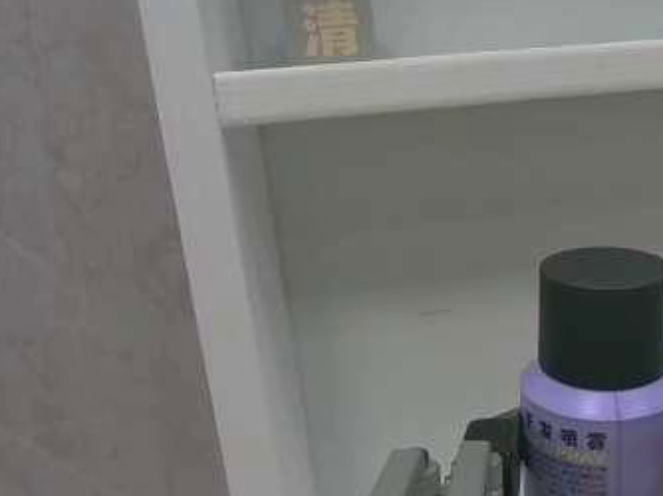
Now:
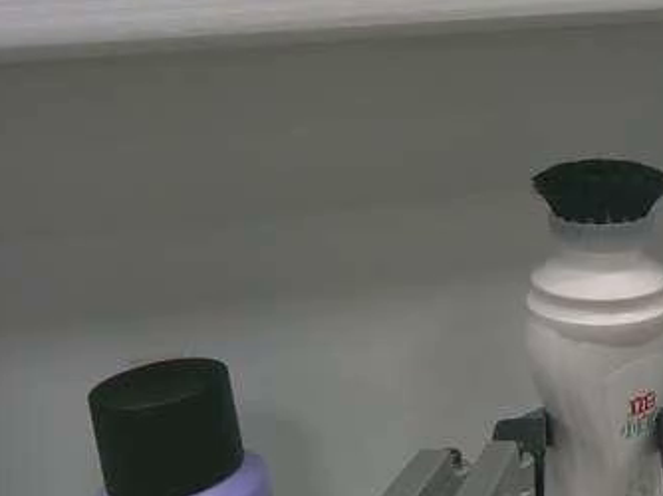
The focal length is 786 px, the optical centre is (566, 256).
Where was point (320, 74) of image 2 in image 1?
[548, 119]
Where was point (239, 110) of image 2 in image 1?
[496, 143]
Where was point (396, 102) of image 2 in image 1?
[595, 137]
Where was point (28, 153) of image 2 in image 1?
[366, 173]
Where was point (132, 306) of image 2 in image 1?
[422, 276]
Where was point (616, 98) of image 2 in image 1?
out of view
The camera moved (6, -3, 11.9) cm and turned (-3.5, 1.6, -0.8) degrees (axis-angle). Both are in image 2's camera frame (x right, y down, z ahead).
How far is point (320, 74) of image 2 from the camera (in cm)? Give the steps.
Same point in image 1: (548, 119)
Lens distortion: small
With the camera's turn undone = (548, 119) rotated by (3.5, -1.6, 0.8) degrees = (528, 68)
Shift in x = 528 − 320 = 208 px
Pixels from centre = 528 − 566 = -38 px
Depth = (focal length × move right − pixels from centre × move ahead) ÷ shift = (786 × 6 − (-38) × 11.9) ÷ 208 = (4716 − (-452.2)) ÷ 208 = 5168.2 ÷ 208 = 24.8 cm
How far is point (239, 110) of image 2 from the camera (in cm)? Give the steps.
Same point in image 1: (496, 143)
Lens distortion: small
With the camera's turn undone = (496, 143) rotated by (3.5, -1.6, 0.8) degrees = (475, 92)
Shift in x = 475 − 239 = 236 px
Pixels from centre = 475 − 566 = -91 px
Depth = (focal length × move right − pixels from centre × move ahead) ÷ shift = (786 × 6 − (-91) × 11.9) ÷ 236 = (4716 − (-1082.9)) ÷ 236 = 5798.9 ÷ 236 = 24.6 cm
